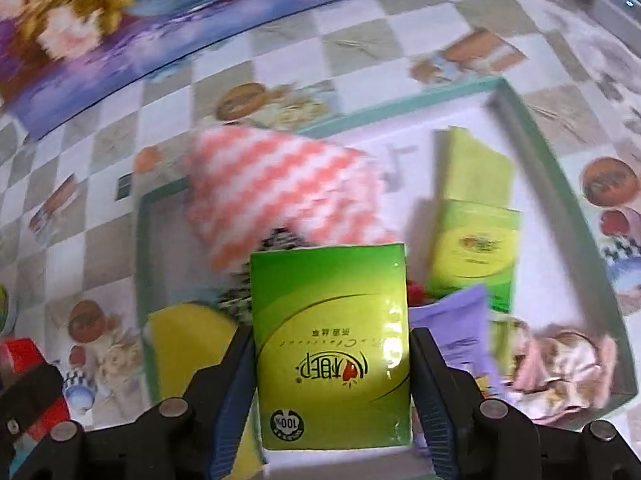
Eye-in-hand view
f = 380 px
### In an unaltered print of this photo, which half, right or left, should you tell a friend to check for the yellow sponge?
Left

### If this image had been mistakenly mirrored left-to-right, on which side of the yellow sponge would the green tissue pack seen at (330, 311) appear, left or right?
Left

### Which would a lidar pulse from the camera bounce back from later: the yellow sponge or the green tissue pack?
The yellow sponge

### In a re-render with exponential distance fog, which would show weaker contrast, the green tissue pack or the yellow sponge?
The yellow sponge

